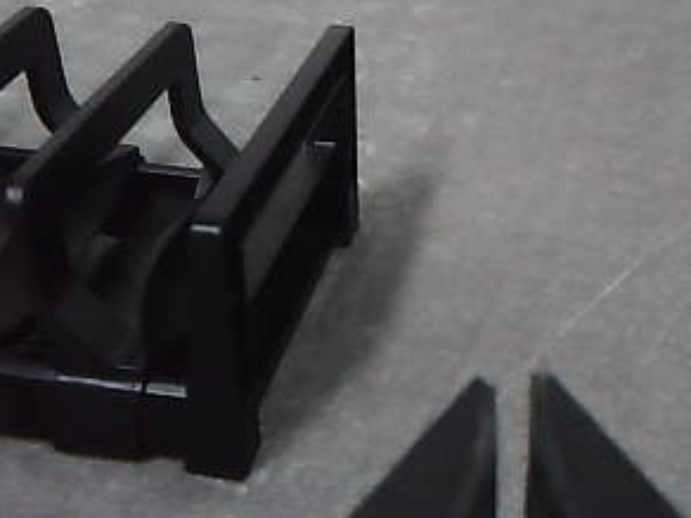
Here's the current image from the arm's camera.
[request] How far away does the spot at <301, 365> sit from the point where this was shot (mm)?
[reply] 328
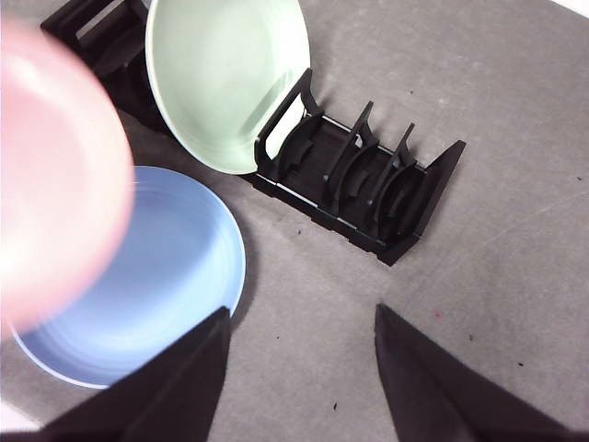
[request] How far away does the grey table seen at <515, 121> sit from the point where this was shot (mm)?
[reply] 528
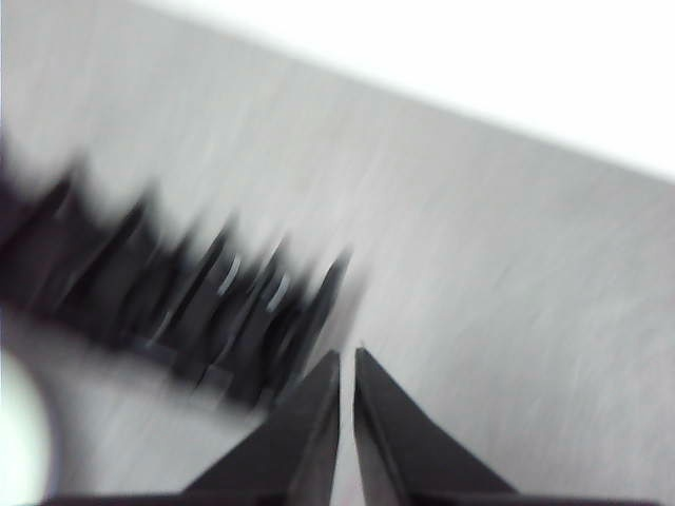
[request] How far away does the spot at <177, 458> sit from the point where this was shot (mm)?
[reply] 342
